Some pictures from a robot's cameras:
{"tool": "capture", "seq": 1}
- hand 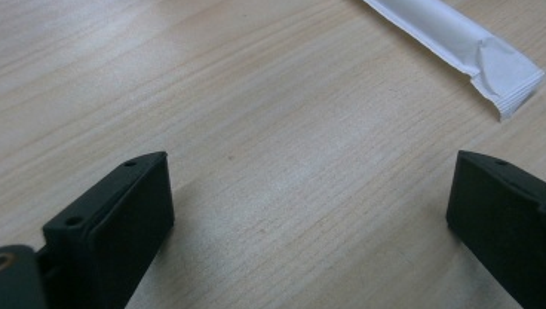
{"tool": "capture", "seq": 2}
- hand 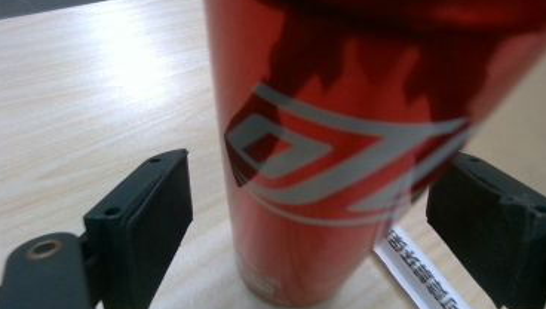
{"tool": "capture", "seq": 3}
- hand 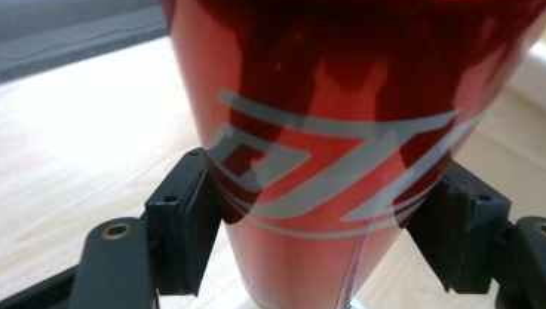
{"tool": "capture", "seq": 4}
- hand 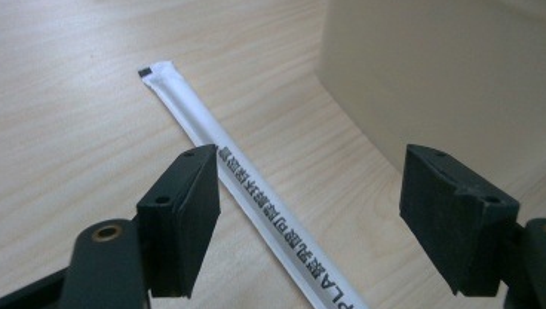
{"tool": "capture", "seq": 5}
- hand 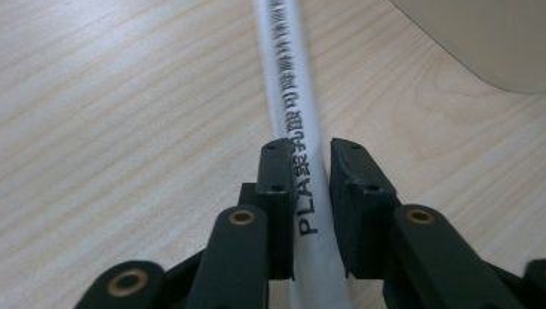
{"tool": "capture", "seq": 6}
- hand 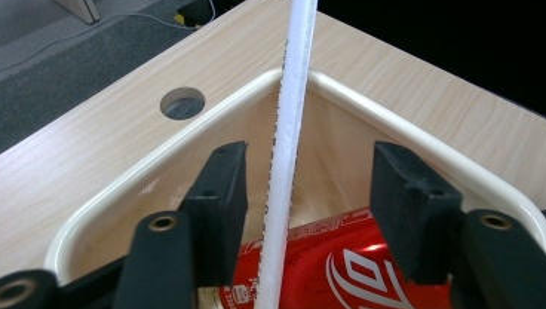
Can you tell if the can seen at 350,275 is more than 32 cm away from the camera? no
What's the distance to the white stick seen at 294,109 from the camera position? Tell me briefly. Maybe 11 cm.
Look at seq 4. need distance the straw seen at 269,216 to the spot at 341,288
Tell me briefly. approx 5 cm
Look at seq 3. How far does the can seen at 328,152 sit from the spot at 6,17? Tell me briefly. ~200 cm
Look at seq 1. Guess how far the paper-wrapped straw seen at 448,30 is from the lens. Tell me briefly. About 12 cm.
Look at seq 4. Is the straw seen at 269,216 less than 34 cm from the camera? yes
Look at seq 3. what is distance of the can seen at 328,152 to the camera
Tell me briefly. About 5 cm from the camera.
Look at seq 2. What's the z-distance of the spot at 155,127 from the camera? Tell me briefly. Estimated at 20 cm.
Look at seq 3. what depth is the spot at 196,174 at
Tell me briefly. Roughly 8 cm from the viewpoint.
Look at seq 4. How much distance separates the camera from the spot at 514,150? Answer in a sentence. The camera is 13 cm from the spot at 514,150.
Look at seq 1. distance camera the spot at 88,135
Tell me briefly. Close to 12 cm.
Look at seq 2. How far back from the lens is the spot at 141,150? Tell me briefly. Depth: 19 cm.
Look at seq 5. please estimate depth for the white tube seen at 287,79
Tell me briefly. 12 cm.
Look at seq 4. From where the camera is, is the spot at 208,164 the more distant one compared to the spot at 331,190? no
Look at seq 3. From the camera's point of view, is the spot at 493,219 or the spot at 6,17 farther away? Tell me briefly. the spot at 6,17
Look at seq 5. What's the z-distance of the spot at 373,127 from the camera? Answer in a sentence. The depth is 12 cm.
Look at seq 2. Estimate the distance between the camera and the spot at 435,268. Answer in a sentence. Its depth is about 15 cm.
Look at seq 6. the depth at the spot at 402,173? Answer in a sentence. It's roughly 8 cm from the lens.
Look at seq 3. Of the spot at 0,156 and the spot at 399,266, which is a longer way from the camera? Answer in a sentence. I think the spot at 0,156.
